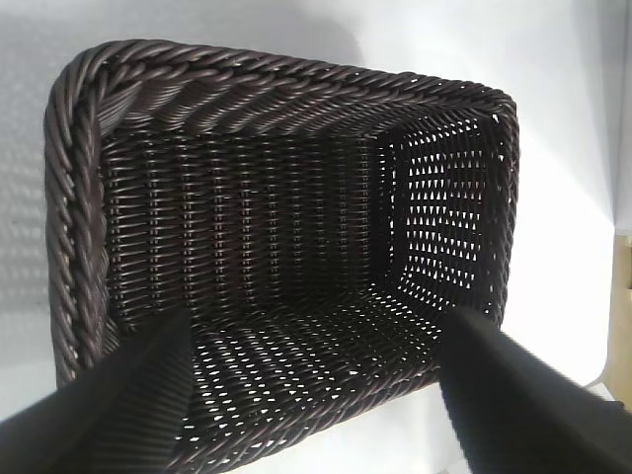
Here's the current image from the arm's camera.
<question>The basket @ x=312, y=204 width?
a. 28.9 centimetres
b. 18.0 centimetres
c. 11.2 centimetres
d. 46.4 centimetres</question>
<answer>b.</answer>
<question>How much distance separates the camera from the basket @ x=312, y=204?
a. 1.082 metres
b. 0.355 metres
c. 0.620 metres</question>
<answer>b.</answer>
